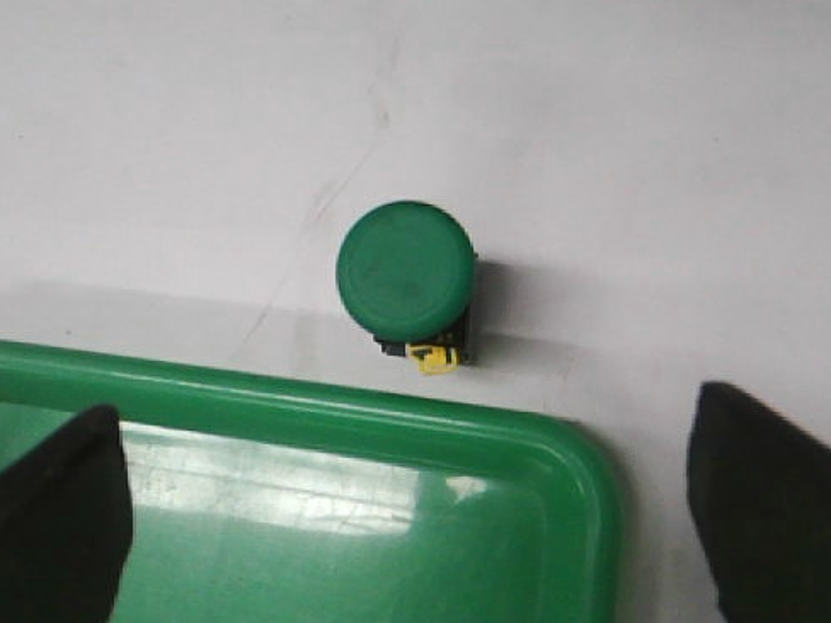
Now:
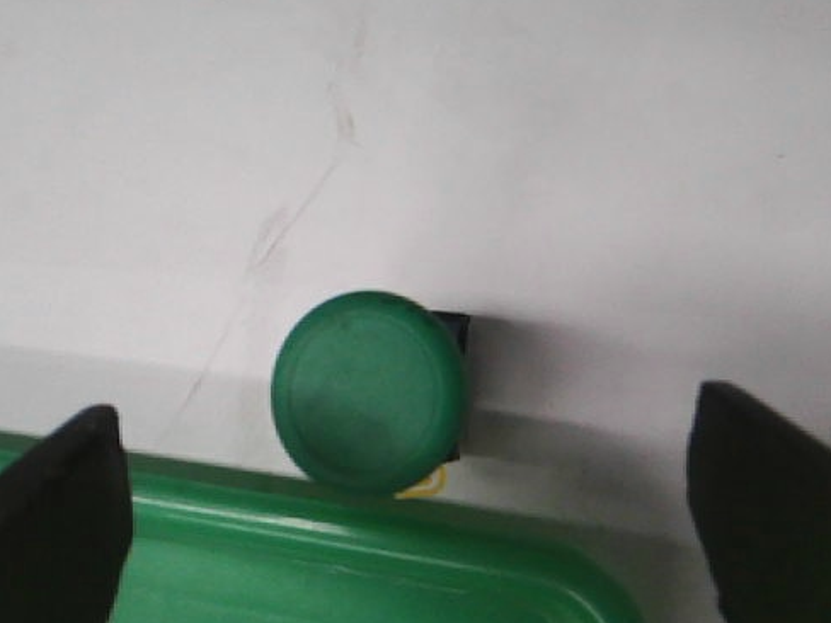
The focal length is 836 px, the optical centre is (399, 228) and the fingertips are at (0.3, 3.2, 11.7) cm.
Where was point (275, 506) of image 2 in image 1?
[320, 391]
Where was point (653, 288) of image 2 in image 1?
[623, 241]
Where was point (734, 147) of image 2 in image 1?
[685, 136]
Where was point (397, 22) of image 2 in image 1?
[423, 43]
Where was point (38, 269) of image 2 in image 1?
[136, 229]
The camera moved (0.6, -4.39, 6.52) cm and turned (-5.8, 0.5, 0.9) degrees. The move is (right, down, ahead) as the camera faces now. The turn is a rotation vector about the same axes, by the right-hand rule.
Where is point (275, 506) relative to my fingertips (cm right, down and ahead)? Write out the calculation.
Same point in image 1: (320, 391)
Lens distortion: small
Corrected for the turn = (320, 391) rotated by (5.8, -0.5, -0.9) degrees = (316, 306)
Parallax in y = 306 - 506 = -200 px
Pixels from centre = 306 - 228 = 78 px
Depth = (focal length * move down - pixels from centre * move ahead) / parallax = (836 * (-4.39) - 78 * 6.52) / (-200) = (-3670.04 - 508.56) / (-200) = -4178.6 / (-200) = 20.9 cm
Right of the camera = (x - centre x) * depth / focal length = (275 - 399) * 20.9 / 836 = -3.1 cm
Down from the camera = (y - centre y) * depth / focal length = (506 - 228) * 20.9 / 836 = 7.0 cm
Offset = (right, down, depth) - fingertips = (-3.1, 7.0, 20.9) - (0.3, 3.2, 11.7) = (-3.4, 3.8, 9.2) cm
Would closing now pinch that exact spot? no
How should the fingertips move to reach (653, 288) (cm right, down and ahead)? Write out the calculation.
Same point in image 1: (623, 241)
Lens distortion: small
Corrected for the turn = (623, 241) rotated by (5.8, -0.5, -0.9) degrees = (616, 153)
Parallax in y = 153 - 288 = -135 px
Pixels from centre = 153 - 228 = -75 px
Depth = (focal length * move down - pixels from centre * move ahead) / parallax = (836 * (-4.39) - (-75) * 6.52) / (-135) = (-3670.04 - (-489)) / (-135) = -3181.04 / (-135) = 23.6 cm
Right of the camera = (x - centre x) * depth / focal length = (653 - 399) * 23.6 / 836 = 7.2 cm
Down from the camera = (y - centre y) * depth / focal length = (288 - 228) * 23.6 / 836 = 1.7 cm
Offset = (right, down, depth) - fingertips = (7.2, 1.7, 23.6) - (0.3, 3.2, 11.7) = (6.9, -1.5, 11.9) cm
Would closing now pinch that exact spot? no
